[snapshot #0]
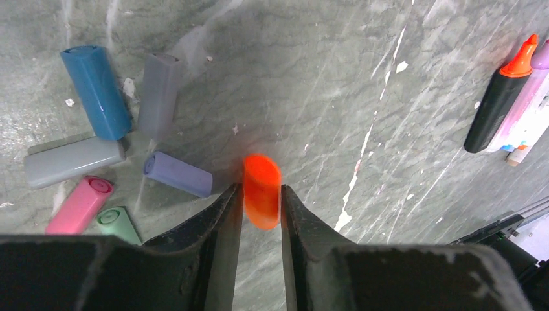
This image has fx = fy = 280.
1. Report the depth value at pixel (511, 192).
Estimated at 410 mm.
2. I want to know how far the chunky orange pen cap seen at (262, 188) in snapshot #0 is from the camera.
Around 138 mm.
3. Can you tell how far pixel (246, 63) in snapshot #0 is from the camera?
About 119 mm from the camera.
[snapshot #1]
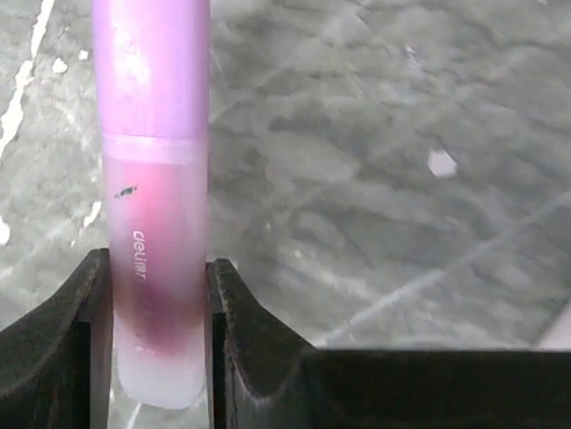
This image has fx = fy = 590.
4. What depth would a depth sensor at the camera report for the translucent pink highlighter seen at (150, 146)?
About 117 mm from the camera.
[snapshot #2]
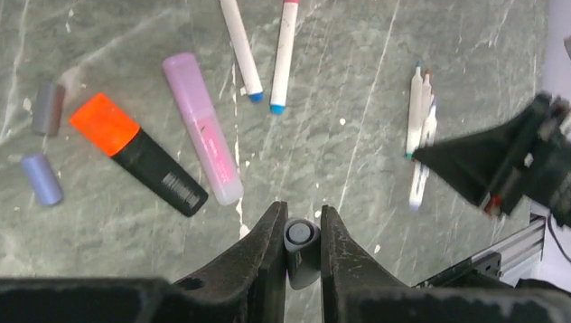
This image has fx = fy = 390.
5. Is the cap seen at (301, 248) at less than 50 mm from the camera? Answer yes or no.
No
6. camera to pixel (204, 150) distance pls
Around 297 mm.
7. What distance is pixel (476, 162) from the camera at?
About 320 mm from the camera.
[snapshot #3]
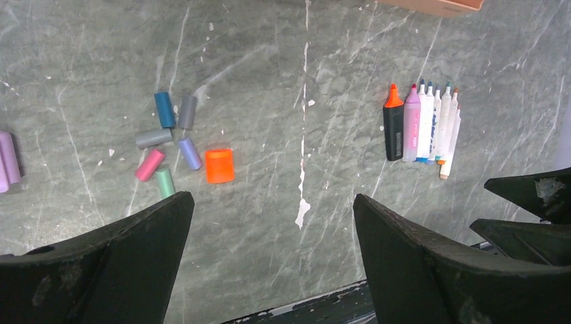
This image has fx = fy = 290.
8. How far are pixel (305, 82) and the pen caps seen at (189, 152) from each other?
Roughly 145 mm in a straight line.
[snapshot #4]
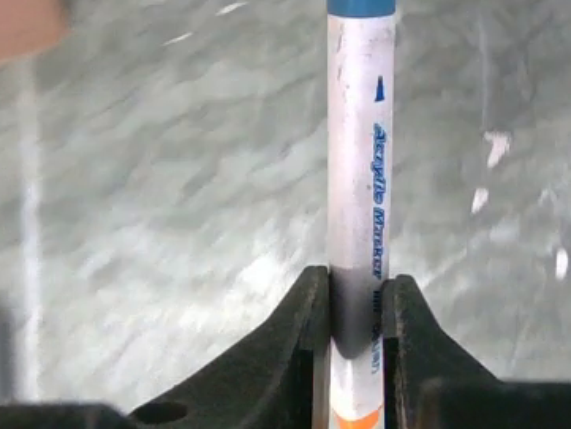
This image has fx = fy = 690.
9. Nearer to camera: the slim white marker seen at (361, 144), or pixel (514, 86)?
Should be the slim white marker seen at (361, 144).
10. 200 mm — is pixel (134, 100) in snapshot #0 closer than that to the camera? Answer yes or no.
Yes
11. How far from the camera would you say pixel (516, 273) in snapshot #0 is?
Around 416 mm.
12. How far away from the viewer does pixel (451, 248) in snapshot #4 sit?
195 mm.
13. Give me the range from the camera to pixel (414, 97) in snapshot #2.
Around 443 mm.
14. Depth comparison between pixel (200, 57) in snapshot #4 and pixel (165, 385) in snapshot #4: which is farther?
I'd go with pixel (165, 385) in snapshot #4.
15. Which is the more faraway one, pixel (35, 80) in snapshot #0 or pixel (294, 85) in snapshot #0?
My answer is pixel (294, 85) in snapshot #0.
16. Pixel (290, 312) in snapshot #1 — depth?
About 193 mm.
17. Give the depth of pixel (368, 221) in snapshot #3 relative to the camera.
Around 124 mm.
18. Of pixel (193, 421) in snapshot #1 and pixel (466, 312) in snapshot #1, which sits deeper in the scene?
I think pixel (193, 421) in snapshot #1.
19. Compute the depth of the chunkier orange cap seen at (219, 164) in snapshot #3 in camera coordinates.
I'd say 283 mm.
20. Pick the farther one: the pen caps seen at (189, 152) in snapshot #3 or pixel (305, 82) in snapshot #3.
I'd go with pixel (305, 82) in snapshot #3.
